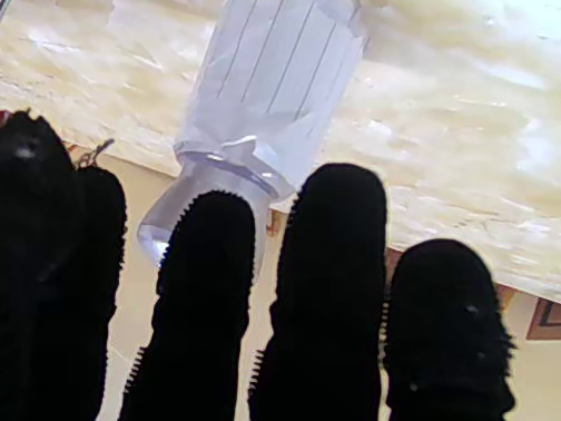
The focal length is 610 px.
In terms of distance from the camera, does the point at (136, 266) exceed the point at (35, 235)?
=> yes
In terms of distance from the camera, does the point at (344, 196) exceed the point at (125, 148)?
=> no
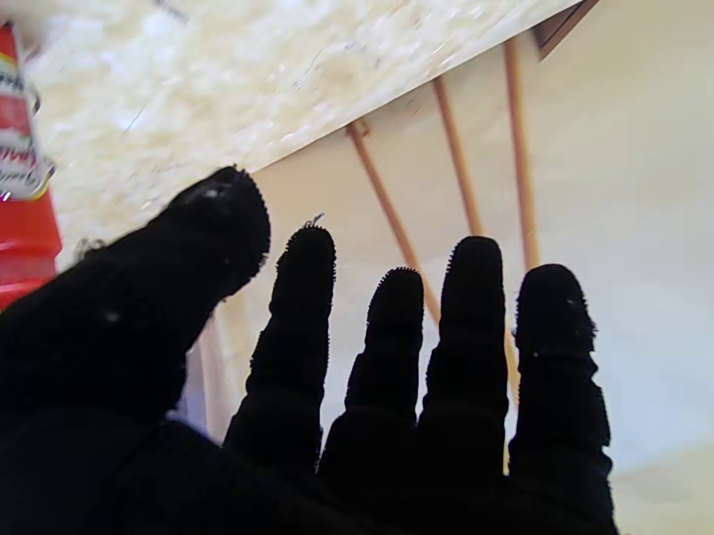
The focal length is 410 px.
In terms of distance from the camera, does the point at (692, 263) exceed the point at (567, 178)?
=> no
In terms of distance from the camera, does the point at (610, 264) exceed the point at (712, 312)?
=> yes
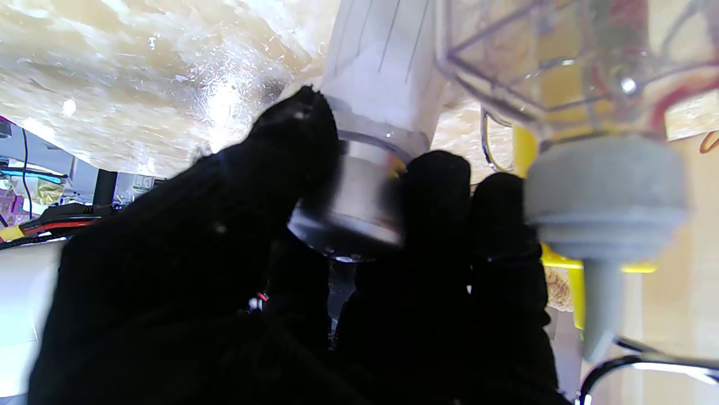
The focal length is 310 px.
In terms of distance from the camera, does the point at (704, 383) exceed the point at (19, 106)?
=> no
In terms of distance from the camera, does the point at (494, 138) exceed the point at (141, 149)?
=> no
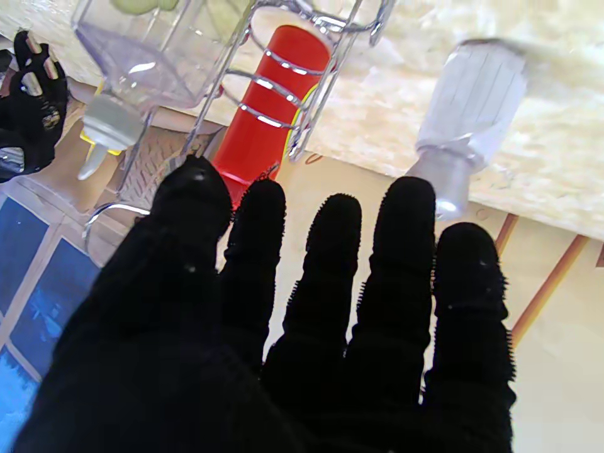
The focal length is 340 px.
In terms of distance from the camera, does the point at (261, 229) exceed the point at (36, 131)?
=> no
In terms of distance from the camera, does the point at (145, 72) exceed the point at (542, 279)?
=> no
